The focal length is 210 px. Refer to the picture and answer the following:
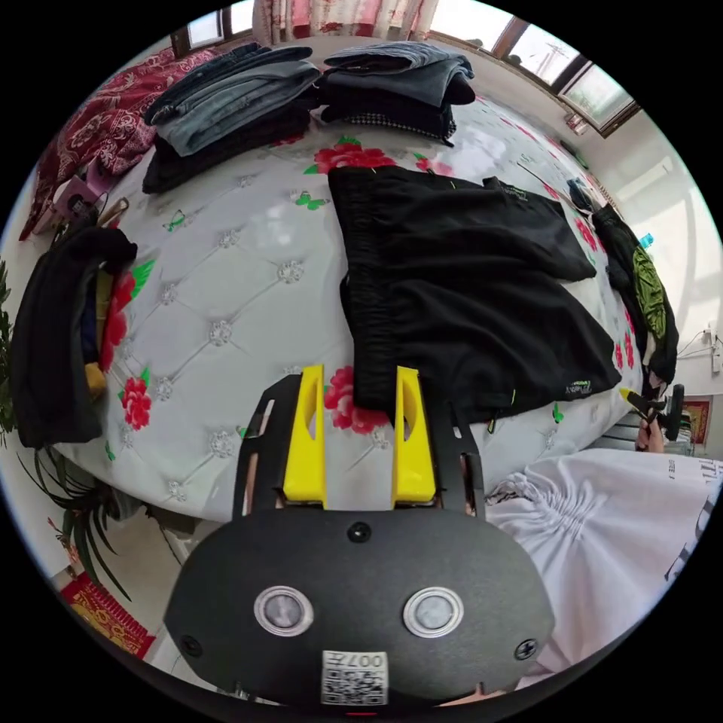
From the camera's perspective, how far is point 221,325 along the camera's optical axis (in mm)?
343

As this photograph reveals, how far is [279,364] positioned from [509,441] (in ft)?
1.65

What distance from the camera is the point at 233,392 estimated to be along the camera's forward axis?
33.6 centimetres

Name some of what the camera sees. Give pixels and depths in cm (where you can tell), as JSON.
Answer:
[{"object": "black long pants", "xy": [467, 300]}, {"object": "white flowered bed", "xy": [227, 248], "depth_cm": 35.4}]

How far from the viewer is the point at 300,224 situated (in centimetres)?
37.7

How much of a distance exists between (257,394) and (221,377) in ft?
0.26

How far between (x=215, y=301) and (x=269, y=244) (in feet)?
0.52

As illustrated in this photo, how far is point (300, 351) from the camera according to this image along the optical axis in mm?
358

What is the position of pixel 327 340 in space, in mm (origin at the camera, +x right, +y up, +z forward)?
(-66, 48, 365)

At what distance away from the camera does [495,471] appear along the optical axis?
382 millimetres

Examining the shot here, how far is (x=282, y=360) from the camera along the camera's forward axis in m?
0.35

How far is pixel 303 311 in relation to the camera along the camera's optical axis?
1.193ft

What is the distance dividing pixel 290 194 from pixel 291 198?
1.6cm

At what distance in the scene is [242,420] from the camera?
33.2cm

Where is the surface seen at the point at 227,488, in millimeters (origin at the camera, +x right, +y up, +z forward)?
(-261, -228, 310)
